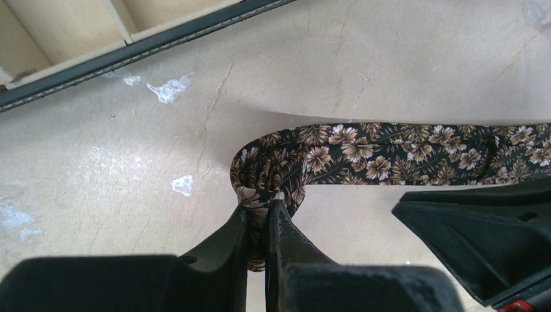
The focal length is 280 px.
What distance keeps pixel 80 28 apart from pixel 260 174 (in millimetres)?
131

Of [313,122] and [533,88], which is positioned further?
[533,88]

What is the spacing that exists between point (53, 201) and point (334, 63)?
220 millimetres

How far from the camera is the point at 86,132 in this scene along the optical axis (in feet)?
0.59

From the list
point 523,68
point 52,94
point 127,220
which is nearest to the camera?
point 52,94

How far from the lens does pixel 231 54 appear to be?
187 millimetres

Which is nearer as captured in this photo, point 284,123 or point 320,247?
point 284,123

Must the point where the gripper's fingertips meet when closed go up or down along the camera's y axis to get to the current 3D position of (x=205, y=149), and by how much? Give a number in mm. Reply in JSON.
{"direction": "up", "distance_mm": 32}

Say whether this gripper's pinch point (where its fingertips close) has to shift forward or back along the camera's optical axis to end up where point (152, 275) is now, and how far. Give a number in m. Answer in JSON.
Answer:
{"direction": "back", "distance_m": 0.111}

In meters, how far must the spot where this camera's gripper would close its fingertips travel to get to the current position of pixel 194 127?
0.09

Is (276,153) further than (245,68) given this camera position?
No

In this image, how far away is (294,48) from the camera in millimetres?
196

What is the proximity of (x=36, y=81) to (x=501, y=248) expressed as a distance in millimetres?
263

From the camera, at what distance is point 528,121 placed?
11.11 inches

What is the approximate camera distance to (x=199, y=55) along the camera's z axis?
18.2 centimetres

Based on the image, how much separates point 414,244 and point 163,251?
25.0 centimetres

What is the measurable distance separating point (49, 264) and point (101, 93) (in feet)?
0.57

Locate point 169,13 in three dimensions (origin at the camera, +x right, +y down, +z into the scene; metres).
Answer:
(-0.066, -0.087, 0.166)

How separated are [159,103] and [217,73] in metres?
0.04

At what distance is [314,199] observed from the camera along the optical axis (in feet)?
0.80

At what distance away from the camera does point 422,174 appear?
254 millimetres

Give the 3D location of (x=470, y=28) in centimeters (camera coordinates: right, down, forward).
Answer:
(15.8, -10.8, 22.9)

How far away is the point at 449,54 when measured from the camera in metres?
0.23

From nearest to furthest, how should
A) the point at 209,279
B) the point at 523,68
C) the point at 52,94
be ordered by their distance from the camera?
1. the point at 209,279
2. the point at 52,94
3. the point at 523,68

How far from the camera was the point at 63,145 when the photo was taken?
6.98 inches

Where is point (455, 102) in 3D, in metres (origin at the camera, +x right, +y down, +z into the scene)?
(0.158, -0.051, 0.249)

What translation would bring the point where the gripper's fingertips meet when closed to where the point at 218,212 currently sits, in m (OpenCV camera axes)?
(-0.041, 0.018, 0.075)
